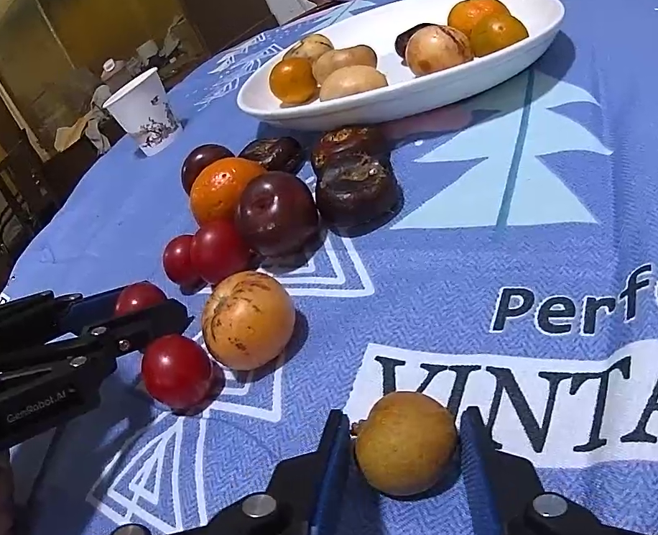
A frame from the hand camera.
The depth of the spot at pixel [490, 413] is 11.6 centimeters.
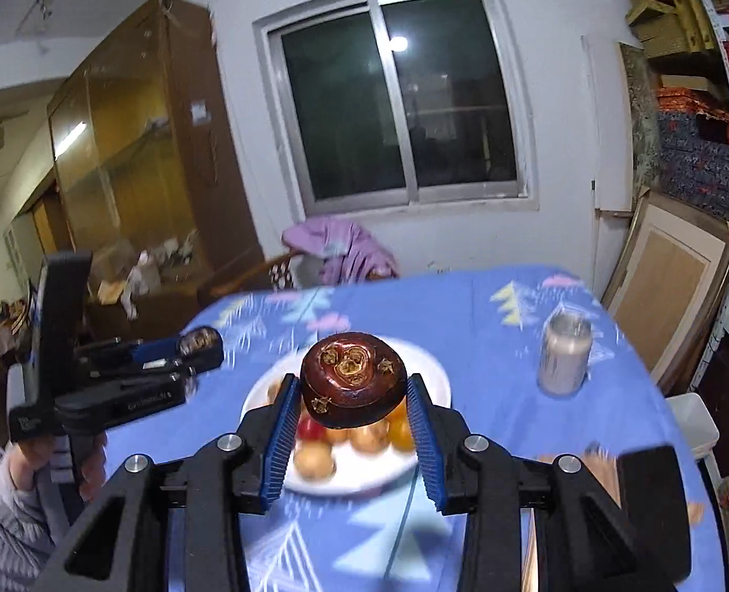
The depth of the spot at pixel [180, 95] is 98.4 centimeters.
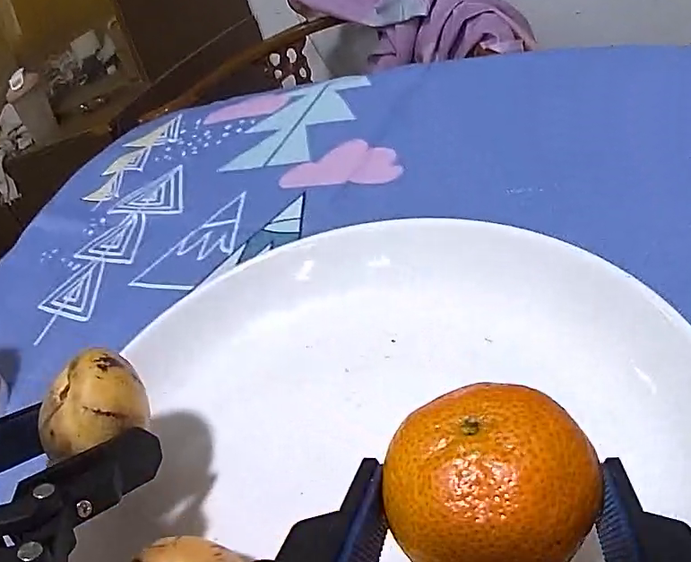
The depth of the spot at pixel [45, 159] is 110.9 centimeters.
